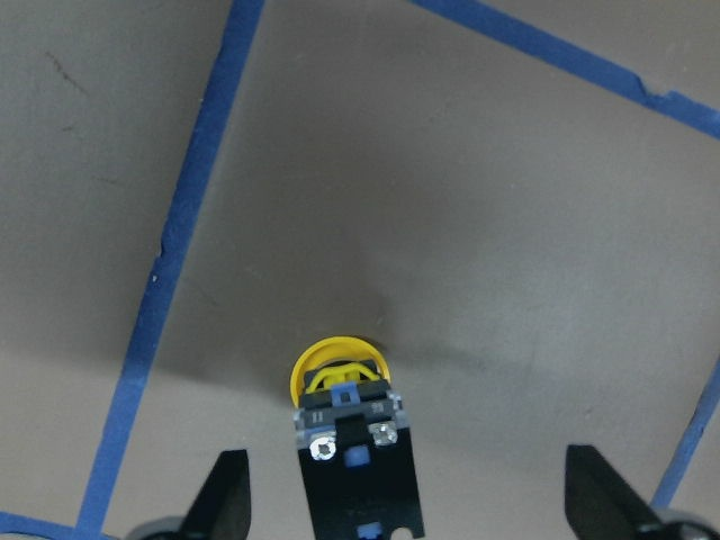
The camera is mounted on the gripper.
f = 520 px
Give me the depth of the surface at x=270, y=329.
About 20.1 cm.
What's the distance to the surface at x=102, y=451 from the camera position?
About 20.1 cm.
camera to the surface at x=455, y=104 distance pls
About 19.5 cm.
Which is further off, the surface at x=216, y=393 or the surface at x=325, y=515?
The surface at x=216, y=393.
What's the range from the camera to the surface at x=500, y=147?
About 20.1 cm.
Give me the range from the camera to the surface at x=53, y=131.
About 17.9 cm.
